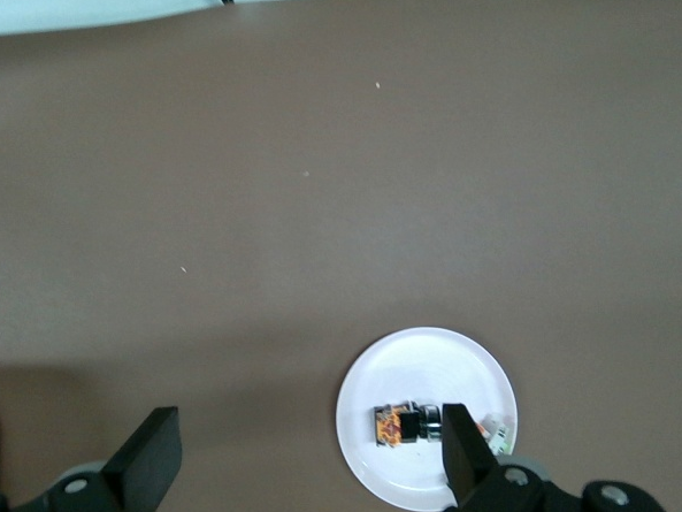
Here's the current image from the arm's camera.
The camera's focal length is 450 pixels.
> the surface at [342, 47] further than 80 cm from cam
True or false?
False.
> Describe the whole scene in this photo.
A plain brownish-grey surface fills most of the view, with a few tiny pale specks on it and a light-coloured area at the top left. Near the bottom right is a white plate carrying a small black and orange object and a whitish item partly hidden by a gripper finger. Two black gripper fingers reach in from the bottom edge, set wide apart.
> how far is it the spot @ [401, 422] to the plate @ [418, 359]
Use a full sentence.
As the crow flies, the spot @ [401, 422] to the plate @ [418, 359] is 6.7 cm.
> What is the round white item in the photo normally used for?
Serving or holding food
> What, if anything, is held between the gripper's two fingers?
Nothing; the fingers are spread apart
